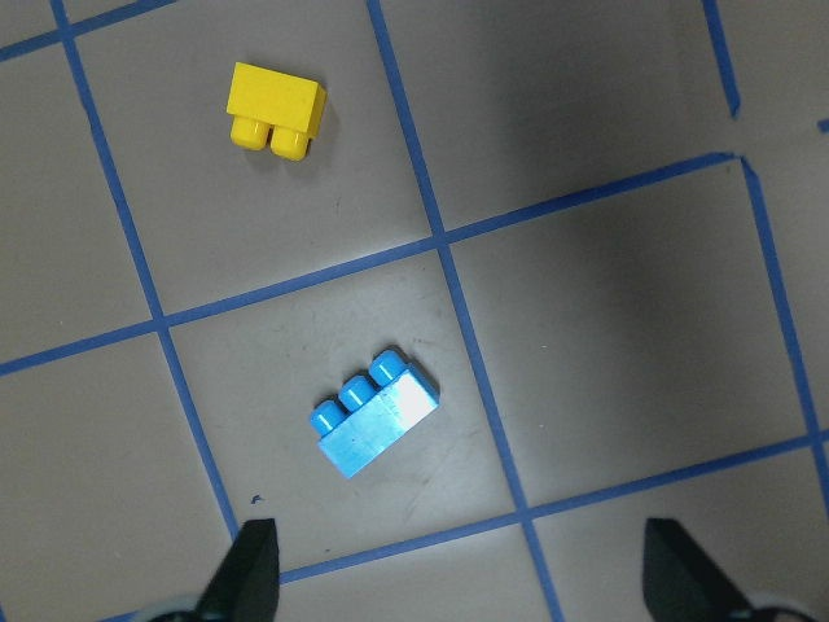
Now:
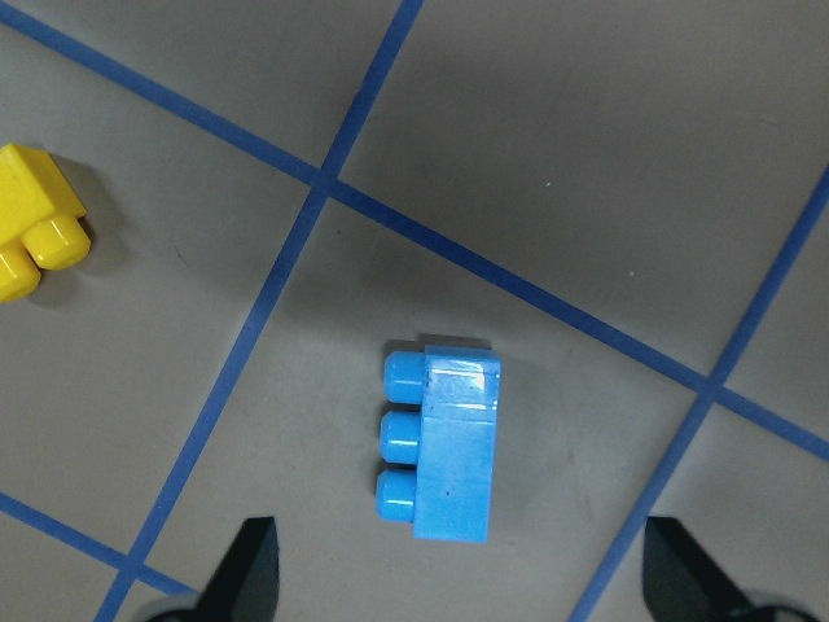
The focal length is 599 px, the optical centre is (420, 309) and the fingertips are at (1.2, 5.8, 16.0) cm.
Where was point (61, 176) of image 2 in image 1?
[318, 111]
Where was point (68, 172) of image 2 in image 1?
[325, 112]
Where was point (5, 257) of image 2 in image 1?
[259, 130]
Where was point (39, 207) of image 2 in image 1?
[300, 124]
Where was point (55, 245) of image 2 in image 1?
[287, 145]
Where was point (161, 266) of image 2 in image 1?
[325, 198]
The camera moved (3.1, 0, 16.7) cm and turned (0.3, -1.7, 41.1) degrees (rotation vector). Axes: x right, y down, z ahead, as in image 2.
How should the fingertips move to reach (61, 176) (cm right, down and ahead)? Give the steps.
Match in image 1: (318, 111)
Lens distortion: small
Without the rotation = (318, 111) rotated by (-0.3, 1.7, -41.1) degrees = (232, 224)
Parallax in x = 232 − 61 = 171 px
Pixels from centre = 232 − 420 = -188 px
Depth = (focal length × move right − pixels from centre × move ahead) / parallax = (599 × 3.1 − (-188) × 16.7) / 171 = (1856.9 − (-3139.6)) / 171 = 4996.5 / 171 = 29.2 cm
Right of the camera = (x − centre x) × depth / focal length = (61 − 420) × 29.2 / 599 = -17.5 cm
Down from the camera = (y − centre y) × depth / focal length = (176 − 309) × 29.2 / 599 = -6.5 cm
Offset = (right, down, depth) − fingertips = (-17.5, -6.5, 29.2) − (1.2, 5.8, 16.0) = (-18.7, -12.3, 13.2) cm
Would closing now pinch that exact spot? no
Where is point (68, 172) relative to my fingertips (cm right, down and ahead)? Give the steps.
Match in image 1: (325, 112)
Lens distortion: small
Without the rotation = (325, 112) rotated by (-0.3, 1.7, -41.1) degrees = (238, 221)
Parallax in x = 238 − 68 = 170 px
Pixels from centre = 238 − 420 = -182 px
Depth = (focal length × move right − pixels from centre × move ahead) / parallax = (599 × 3.1 − (-182) × 16.7) / 170 = (1856.9 − (-3039.4)) / 170 = 4896.3 / 170 = 28.8 cm
Right of the camera = (x − centre x) × depth / focal length = (68 − 420) × 28.8 / 599 = -16.9 cm
Down from the camera = (y − centre y) × depth / focal length = (172 − 309) × 28.8 / 599 = -6.6 cm
Offset = (right, down, depth) − fingertips = (-16.9, -6.6, 28.8) − (1.2, 5.8, 16.0) = (-18.1, -12.4, 12.8) cm
Would closing now pinch that exact spot? no
